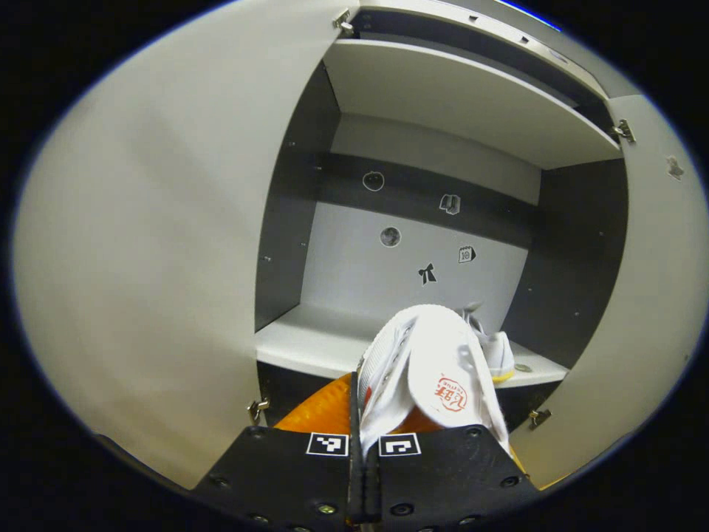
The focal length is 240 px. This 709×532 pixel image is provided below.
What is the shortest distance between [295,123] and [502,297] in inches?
19.07

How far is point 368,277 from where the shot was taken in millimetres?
426

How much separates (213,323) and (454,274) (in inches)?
15.22

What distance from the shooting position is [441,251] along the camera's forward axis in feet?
1.30

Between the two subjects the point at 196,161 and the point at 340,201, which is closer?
the point at 196,161

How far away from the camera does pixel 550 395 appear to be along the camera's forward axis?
214 millimetres

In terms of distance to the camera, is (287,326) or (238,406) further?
(287,326)

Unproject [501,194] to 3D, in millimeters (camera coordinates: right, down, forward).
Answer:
(266, -150, 353)

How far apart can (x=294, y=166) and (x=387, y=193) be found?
0.18m

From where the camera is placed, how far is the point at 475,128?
1.037ft

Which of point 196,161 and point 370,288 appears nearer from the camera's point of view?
point 196,161

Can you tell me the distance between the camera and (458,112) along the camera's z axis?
28.9 cm

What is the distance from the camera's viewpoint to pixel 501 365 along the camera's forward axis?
0.19 m

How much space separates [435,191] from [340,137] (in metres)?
0.20

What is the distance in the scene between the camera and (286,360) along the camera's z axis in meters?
0.22

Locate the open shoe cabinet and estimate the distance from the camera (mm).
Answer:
[433, 148], 348 mm

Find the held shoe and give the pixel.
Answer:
(430,369)

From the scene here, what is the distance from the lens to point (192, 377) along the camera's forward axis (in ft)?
0.42

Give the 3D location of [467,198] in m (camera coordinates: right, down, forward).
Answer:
(0.195, -0.136, 0.365)
